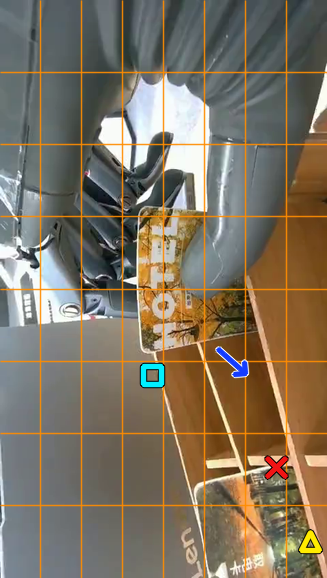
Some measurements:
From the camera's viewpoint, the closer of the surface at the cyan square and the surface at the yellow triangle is the surface at the yellow triangle.
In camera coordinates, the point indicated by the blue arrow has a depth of 124 millimeters.
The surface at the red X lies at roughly 107 millimeters from the camera.
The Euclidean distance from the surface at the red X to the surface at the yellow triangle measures 23 millimeters.
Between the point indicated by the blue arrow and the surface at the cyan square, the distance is 132 millimeters.
